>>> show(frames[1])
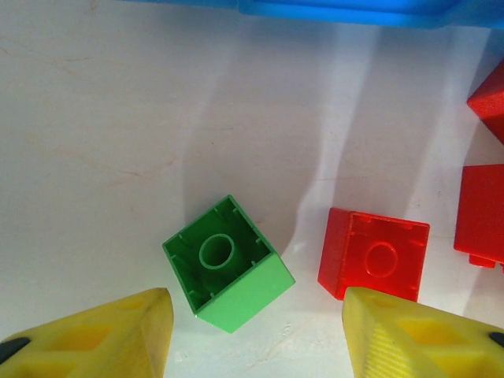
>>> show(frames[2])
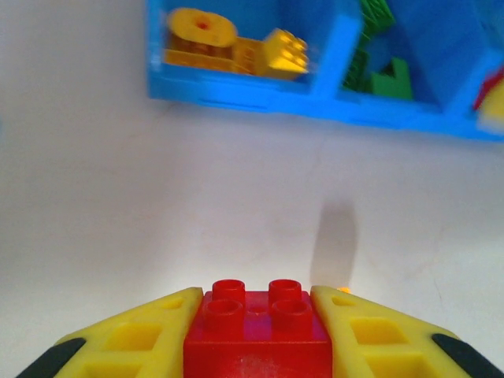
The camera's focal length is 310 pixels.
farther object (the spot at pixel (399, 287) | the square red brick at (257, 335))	the spot at pixel (399, 287)
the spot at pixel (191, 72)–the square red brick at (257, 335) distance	22 cm
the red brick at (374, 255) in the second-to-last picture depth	11 cm
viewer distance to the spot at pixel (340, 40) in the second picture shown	23 cm
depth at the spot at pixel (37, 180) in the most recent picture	25 cm
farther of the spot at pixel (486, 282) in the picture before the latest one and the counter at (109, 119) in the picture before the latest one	the spot at pixel (486, 282) in the picture before the latest one
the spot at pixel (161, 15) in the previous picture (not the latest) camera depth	12 cm
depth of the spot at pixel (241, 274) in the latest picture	27 cm
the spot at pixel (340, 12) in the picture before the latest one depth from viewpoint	10 cm
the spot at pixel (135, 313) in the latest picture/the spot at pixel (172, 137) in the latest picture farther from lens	the spot at pixel (172, 137) in the latest picture
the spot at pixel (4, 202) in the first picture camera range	11 cm
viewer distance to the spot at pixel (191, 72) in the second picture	24 cm
